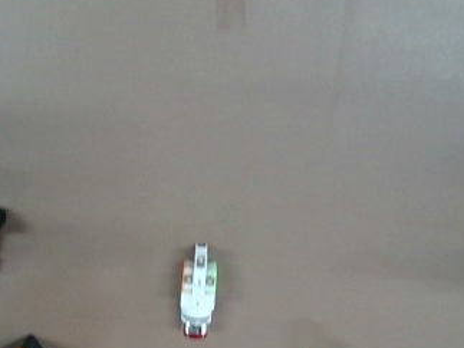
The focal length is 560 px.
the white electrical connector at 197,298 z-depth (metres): 0.49
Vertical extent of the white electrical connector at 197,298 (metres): 0.04
